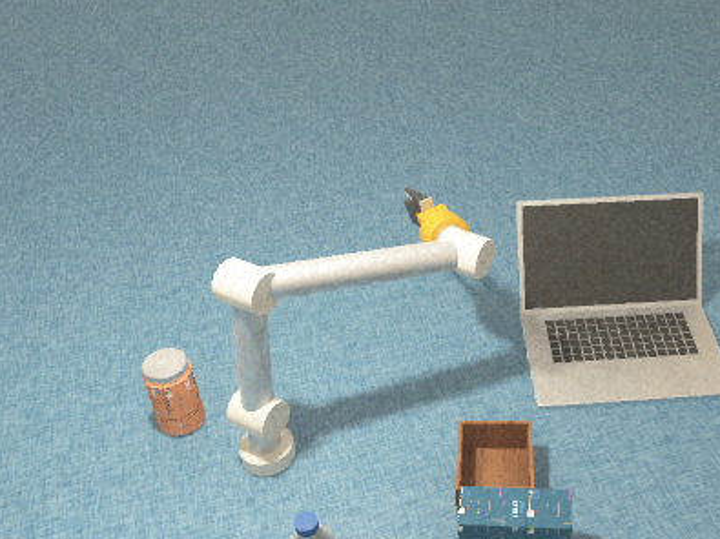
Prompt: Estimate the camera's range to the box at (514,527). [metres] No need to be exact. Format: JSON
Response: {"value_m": 1.1}

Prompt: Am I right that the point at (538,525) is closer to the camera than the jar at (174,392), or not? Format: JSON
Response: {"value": true}

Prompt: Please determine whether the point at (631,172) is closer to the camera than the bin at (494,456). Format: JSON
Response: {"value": false}

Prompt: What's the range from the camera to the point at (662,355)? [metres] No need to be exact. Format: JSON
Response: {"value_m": 1.5}

